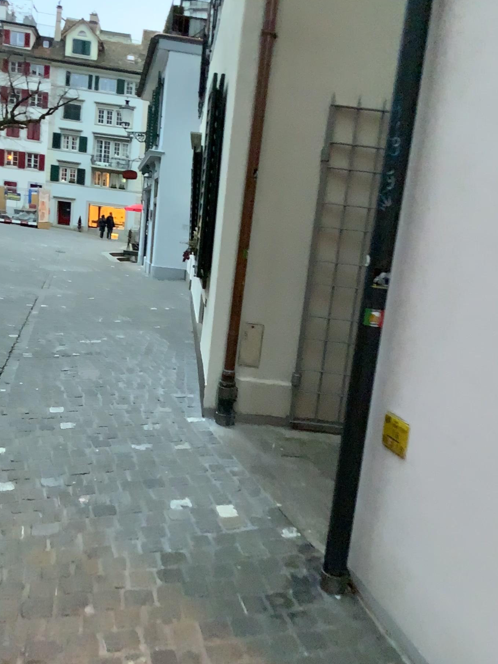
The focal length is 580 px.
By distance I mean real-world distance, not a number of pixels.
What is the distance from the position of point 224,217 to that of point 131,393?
1.50 m

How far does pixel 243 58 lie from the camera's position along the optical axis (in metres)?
3.55

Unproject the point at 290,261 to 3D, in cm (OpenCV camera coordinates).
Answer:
(27, -47, 383)

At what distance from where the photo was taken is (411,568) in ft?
6.19

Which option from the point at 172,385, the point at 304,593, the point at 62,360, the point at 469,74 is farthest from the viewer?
the point at 62,360

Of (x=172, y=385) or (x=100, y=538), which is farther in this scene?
(x=172, y=385)

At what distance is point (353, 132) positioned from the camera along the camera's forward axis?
366 centimetres

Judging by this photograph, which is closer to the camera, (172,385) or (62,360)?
(172,385)

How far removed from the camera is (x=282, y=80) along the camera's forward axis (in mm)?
3619

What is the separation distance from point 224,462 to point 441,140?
2117 millimetres

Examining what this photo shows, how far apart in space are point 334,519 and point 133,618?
2.54ft

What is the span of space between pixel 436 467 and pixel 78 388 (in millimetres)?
3142

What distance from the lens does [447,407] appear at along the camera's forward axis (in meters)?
1.76

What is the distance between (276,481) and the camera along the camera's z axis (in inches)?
123

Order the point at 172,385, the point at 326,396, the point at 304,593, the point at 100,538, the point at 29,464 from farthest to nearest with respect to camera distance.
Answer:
the point at 172,385 → the point at 326,396 → the point at 29,464 → the point at 100,538 → the point at 304,593

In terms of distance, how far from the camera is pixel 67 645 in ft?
5.81

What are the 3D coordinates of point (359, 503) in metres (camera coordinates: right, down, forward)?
(0.42, 0.65, 2.23)

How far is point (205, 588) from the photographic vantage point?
2132mm

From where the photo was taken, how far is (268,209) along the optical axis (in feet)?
12.4

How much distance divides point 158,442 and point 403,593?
6.15 ft

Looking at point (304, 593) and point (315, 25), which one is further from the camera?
point (315, 25)

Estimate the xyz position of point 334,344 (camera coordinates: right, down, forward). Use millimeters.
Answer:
(578, 80, 3935)

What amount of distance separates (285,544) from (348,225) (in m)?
2.11
